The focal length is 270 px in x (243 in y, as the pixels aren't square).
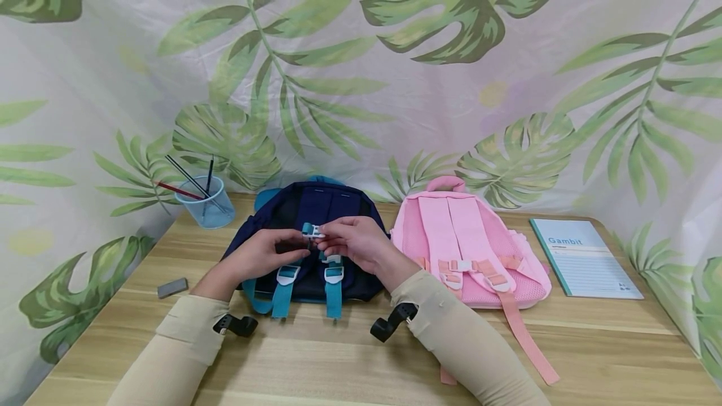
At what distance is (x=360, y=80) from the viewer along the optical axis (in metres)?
0.489

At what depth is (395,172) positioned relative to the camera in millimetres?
659

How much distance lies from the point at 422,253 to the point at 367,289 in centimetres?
13.6

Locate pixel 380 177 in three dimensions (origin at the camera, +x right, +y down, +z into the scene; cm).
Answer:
(1.6, -7.1, 66.3)

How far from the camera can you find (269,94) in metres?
0.479

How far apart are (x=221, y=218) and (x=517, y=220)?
0.694 metres

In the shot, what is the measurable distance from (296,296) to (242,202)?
0.309 meters

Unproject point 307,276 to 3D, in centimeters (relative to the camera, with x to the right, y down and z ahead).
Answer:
(-12.0, 14.8, 49.5)

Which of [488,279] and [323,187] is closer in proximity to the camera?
[488,279]

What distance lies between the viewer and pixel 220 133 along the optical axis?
1.669ft

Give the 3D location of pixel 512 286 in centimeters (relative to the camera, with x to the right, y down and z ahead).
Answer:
(24.1, 15.9, 47.4)

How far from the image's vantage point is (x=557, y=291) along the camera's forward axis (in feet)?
1.745

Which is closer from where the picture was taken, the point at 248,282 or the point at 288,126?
the point at 248,282

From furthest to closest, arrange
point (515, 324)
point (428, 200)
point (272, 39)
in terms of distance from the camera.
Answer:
point (428, 200) > point (515, 324) > point (272, 39)

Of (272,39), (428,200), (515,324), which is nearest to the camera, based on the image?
(272,39)

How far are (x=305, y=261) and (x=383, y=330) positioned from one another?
20.4cm

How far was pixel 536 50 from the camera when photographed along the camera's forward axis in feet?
1.391

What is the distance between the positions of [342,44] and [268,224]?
398mm

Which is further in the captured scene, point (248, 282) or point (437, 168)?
point (437, 168)

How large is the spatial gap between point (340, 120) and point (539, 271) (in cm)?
49.8

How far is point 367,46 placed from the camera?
0.441 meters

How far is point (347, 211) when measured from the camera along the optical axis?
1.993 feet

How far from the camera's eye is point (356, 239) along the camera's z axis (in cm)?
39.8
